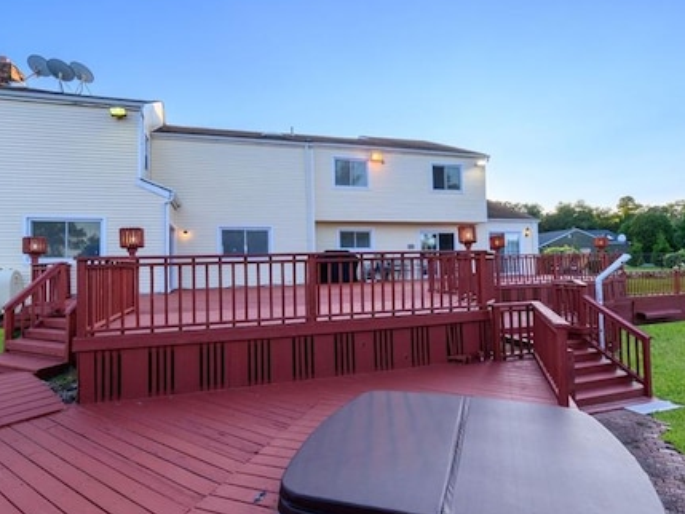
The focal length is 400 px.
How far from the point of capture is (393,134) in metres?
19.2

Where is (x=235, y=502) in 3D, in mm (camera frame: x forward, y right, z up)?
(2369, -619, -1415)

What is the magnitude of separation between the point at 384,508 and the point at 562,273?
12776mm

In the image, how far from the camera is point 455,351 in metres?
5.48

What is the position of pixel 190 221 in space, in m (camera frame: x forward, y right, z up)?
(11.73, -4.44, 1.07)

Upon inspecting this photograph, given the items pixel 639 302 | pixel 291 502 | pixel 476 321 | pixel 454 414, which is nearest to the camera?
pixel 291 502

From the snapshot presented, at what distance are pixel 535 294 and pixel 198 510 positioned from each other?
9.00 meters

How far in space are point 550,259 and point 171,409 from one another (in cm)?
1208

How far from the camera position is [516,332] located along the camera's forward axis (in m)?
6.44

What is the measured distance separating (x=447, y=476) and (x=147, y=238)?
9752 mm

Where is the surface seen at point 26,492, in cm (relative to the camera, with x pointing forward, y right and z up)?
(253, -195, -145)

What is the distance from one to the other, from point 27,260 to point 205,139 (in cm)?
545

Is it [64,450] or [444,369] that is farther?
[444,369]

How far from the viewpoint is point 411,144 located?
15.6m

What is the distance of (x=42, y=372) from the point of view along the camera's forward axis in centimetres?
459

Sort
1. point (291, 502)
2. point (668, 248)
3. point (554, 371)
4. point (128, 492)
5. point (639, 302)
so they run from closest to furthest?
point (291, 502) → point (128, 492) → point (554, 371) → point (639, 302) → point (668, 248)

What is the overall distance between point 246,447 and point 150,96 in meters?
14.6

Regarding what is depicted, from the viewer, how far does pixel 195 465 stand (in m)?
2.86

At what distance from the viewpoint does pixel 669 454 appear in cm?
481

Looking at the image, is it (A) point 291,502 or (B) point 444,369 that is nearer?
(A) point 291,502

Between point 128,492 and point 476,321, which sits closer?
point 128,492

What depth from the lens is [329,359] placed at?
4.87m

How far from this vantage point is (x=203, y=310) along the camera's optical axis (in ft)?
18.7
